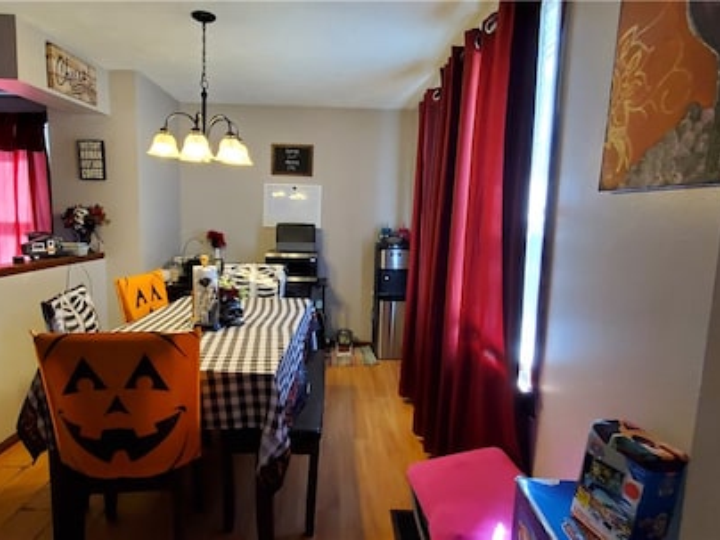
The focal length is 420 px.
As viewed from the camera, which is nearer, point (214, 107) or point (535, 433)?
point (535, 433)

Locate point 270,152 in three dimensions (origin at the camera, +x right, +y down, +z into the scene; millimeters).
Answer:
(-872, -1120, 3963)

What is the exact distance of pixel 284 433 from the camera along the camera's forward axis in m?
1.48

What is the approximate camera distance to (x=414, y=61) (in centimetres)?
275

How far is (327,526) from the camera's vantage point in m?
1.80

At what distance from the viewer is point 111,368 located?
124 cm

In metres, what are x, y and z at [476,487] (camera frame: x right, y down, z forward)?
(0.39, 0.74, 1.46)

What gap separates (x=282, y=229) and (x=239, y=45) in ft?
5.86

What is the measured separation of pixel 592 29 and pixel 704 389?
1128 mm

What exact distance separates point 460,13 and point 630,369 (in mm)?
1820

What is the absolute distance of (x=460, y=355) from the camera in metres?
2.00

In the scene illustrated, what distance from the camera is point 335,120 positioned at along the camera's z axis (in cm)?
398

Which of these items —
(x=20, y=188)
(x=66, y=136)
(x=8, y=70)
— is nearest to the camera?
(x=8, y=70)

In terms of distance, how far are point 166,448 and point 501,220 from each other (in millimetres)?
1456

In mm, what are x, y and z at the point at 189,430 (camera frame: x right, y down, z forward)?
(-571, 534, 1366)

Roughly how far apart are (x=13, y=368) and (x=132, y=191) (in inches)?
57.3

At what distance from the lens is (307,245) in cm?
397

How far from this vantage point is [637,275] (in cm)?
105

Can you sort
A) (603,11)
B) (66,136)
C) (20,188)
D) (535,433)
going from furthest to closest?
1. (20,188)
2. (66,136)
3. (535,433)
4. (603,11)

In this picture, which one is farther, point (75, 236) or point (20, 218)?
point (20, 218)

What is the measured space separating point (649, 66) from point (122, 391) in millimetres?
1647

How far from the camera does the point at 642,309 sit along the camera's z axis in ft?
3.38

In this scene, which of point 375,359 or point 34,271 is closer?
point 34,271
